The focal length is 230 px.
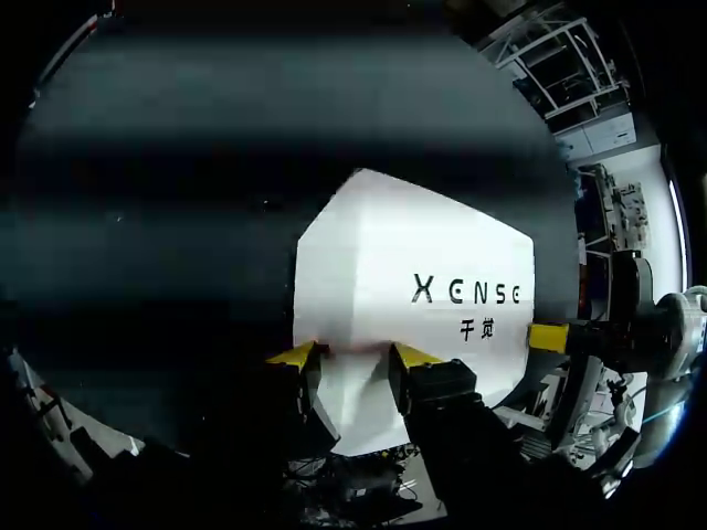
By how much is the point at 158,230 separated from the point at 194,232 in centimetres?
2.6

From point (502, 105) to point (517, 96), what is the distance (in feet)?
0.64

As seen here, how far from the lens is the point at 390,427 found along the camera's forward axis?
4.29 inches

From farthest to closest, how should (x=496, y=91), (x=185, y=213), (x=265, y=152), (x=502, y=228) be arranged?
1. (x=496, y=91)
2. (x=502, y=228)
3. (x=265, y=152)
4. (x=185, y=213)

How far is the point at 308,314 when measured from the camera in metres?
0.12

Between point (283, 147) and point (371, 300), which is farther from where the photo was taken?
point (283, 147)

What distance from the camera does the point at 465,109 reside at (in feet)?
0.75

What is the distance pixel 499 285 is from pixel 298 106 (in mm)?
199

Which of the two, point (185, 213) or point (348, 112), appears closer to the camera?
point (185, 213)

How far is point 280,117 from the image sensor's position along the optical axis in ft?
0.45

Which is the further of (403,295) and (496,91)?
(496,91)

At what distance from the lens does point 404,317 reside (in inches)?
4.51

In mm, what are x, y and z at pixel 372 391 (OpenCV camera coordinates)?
(9, 68, 106)

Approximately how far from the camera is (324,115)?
0.15 m

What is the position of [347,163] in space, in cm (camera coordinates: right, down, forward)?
(-0.6, -6.6, 15.4)

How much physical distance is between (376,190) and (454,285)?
71 mm

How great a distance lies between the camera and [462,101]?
0.23 meters

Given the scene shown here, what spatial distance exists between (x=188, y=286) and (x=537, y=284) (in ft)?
1.28

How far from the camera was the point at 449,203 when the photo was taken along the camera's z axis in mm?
135

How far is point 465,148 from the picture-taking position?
0.21m

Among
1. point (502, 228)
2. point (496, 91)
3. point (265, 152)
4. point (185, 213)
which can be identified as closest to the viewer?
point (185, 213)

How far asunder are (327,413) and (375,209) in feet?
0.36

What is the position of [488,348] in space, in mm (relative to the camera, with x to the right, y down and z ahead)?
(96, 64, 139)
